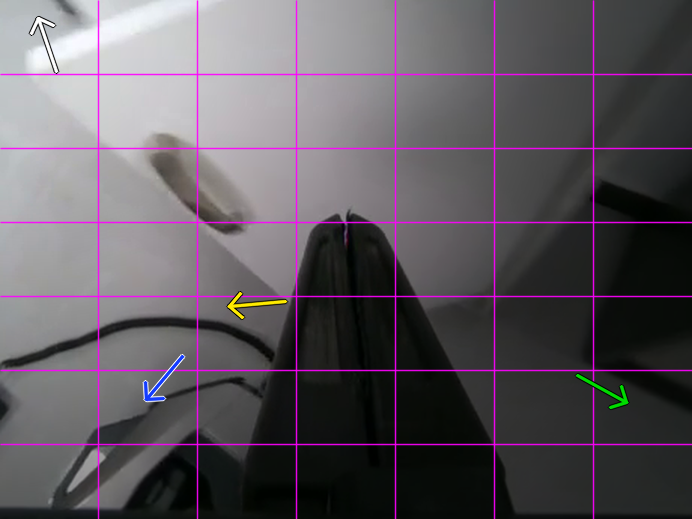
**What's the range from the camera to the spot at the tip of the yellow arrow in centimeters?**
110.4 cm

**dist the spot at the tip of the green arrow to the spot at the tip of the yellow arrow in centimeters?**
81.7 cm

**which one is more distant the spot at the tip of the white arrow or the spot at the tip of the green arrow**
the spot at the tip of the white arrow

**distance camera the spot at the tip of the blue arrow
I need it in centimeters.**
106.8 cm

